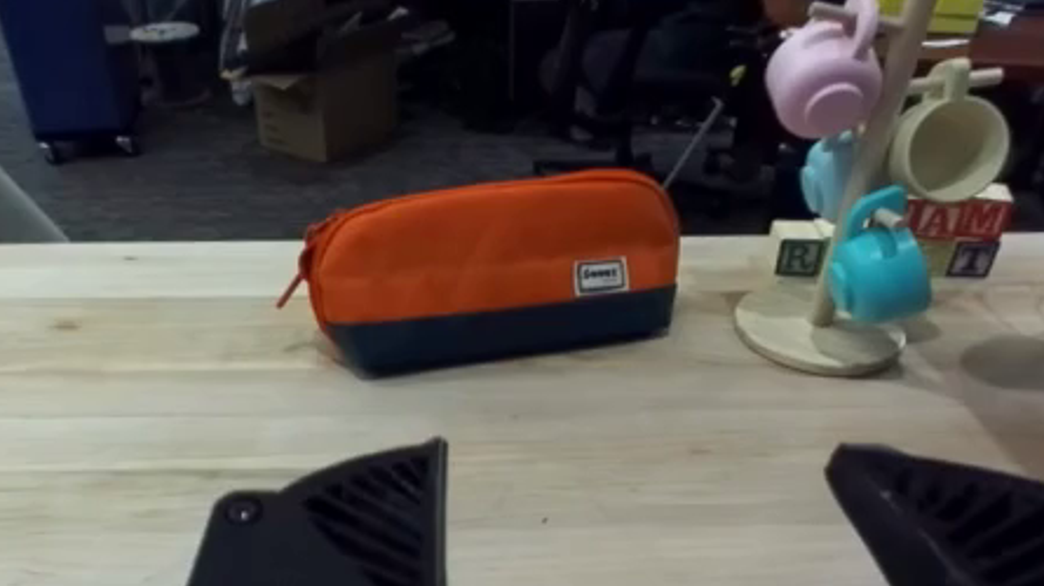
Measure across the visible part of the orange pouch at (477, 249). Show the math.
Real span ≈ 10.4 cm
Edges: (469, 186), (492, 358)
Span in pixels = sqrt((492 - 469)^2 + (358 - 186)^2) = 174 px
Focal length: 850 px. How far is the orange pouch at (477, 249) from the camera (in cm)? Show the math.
Distance from the camera = focal length * real span / span in pixels = 850 * 10.4 / 174 = 50.8 cm
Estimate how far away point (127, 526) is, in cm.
42.0
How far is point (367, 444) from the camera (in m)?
0.468
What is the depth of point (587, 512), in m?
0.424
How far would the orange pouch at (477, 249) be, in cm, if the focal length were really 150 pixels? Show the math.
Distance from the camera = focal length * real span / span in pixels = 150 * 10.4 / 174 = 9.0 cm
